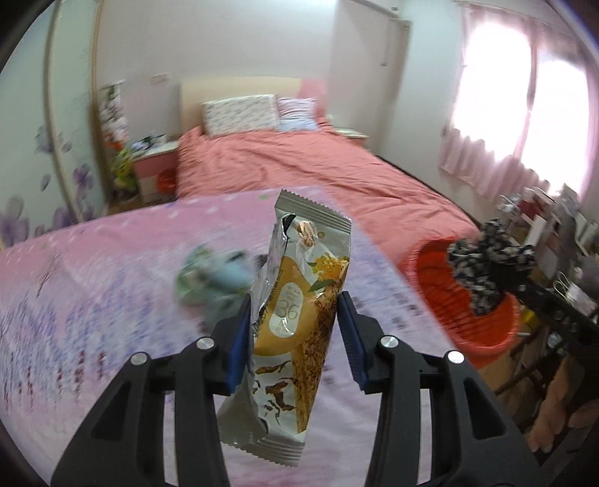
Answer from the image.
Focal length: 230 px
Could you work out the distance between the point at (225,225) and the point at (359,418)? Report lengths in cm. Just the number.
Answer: 32.8
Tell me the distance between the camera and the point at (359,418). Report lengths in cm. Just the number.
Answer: 16.2
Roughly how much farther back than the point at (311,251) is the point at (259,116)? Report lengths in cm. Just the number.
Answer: 159.4
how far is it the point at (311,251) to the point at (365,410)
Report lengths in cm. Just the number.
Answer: 17.1
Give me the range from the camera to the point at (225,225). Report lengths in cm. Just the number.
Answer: 36.4
